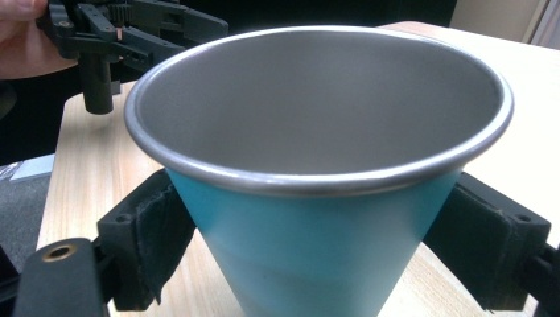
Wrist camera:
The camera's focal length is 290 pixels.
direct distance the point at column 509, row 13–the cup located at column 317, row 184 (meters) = 1.76
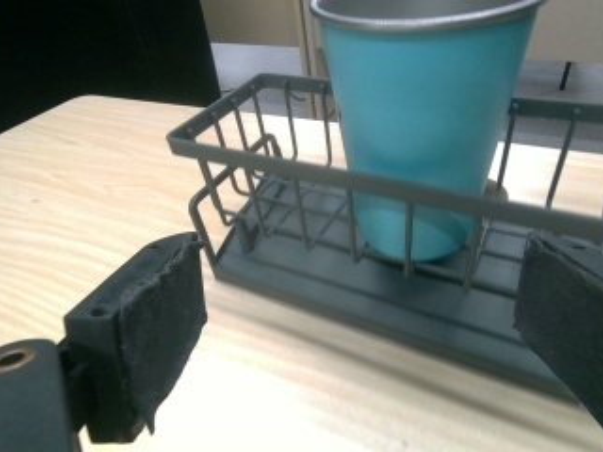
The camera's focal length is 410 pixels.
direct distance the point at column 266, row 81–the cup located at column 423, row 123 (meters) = 0.15
